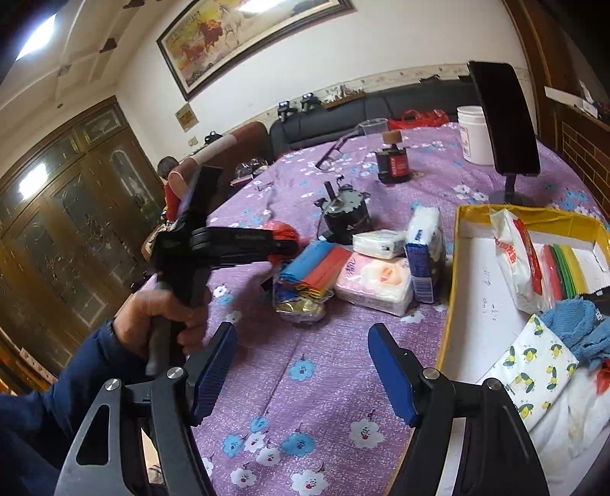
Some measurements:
please estimate depth for the pink tissue pack at (x=376, y=284)
A: 39.6 centimeters B: 21.0 centimeters
B
Camera-to-red plastic bag at (x=285, y=230) range?
A: 16.4 centimeters B: 8.6 centimeters C: 31.2 centimeters
C
Depth ordering question: the black motor at (x=345, y=214) in front of the dark bottle at (x=395, y=164) relative to the camera?
A: Yes B: No
A
When you look at this photo, can you tell me which of the two, the white jar at (x=473, y=134) or the blue tissue pack at (x=423, y=252), is positioned farther away from the camera that took it?
A: the blue tissue pack B: the white jar
B
Which is more close to camera, the yellow tray at (x=456, y=275) or the surface at (x=198, y=267)?
A: the surface at (x=198, y=267) B: the yellow tray at (x=456, y=275)
B
What depth does the camera see the surface at (x=327, y=86) at?
A: 141.7 centimeters B: 213.8 centimeters
A
Report the point-to-point distance between the blue tissue pack at (x=423, y=252) and the surface at (x=141, y=263).
A: 1973.0 centimeters B: 352.6 centimeters C: 626.0 centimeters D: 1111.4 centimeters
B
Less than 3 centimeters from the camera: is that where the surface at (x=145, y=410) is?
A: Yes B: No
B
